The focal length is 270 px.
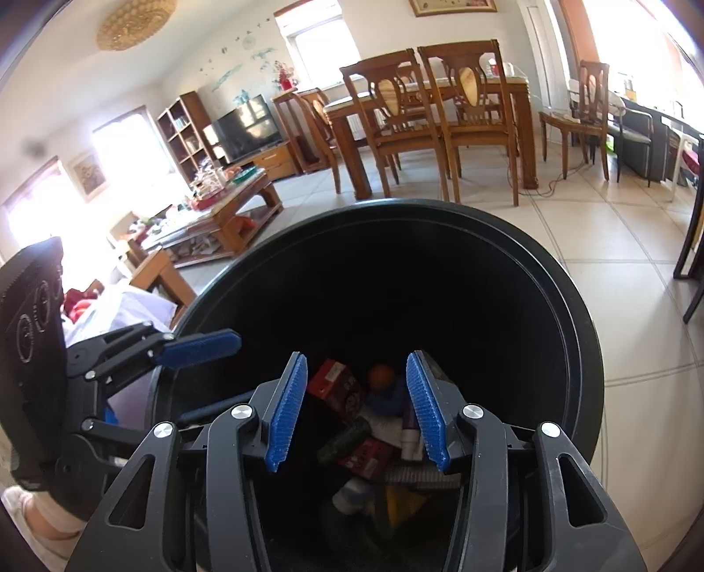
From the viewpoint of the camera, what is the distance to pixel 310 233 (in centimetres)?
24.4

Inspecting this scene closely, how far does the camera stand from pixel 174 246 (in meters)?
2.219

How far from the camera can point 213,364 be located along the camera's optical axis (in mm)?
216

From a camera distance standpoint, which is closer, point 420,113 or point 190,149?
point 420,113

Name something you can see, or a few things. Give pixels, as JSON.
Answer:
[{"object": "red carton", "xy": [337, 387]}]

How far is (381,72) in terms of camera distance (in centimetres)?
103.4

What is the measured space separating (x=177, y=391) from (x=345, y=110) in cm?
176.8

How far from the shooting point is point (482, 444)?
0.198 ft

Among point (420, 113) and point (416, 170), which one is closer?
point (420, 113)

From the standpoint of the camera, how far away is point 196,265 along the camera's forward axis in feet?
7.242

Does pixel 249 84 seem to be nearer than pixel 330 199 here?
No

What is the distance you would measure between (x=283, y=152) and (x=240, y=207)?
4.774 feet

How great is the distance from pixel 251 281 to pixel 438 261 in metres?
0.170

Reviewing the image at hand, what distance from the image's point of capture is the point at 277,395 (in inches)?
3.33

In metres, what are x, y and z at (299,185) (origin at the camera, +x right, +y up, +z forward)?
(-0.572, 1.200, 2.723)

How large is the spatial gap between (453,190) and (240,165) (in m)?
2.830

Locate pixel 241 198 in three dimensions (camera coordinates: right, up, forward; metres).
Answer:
(-0.847, 0.753, 1.868)

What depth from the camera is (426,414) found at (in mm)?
85
